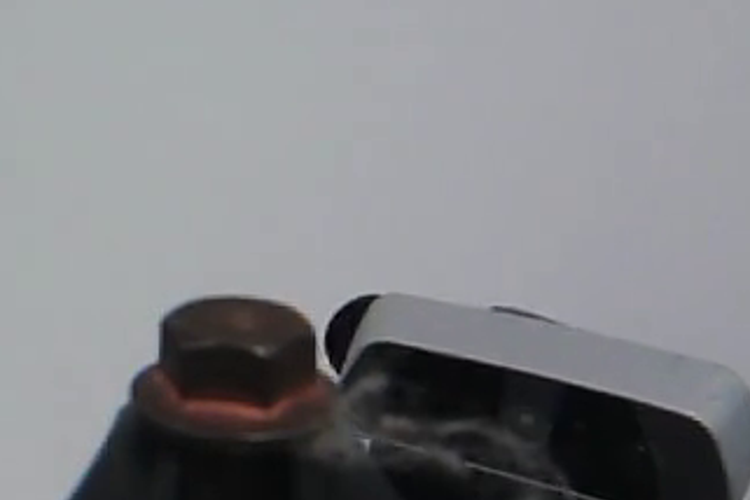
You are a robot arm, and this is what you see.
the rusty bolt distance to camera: 4 inches.
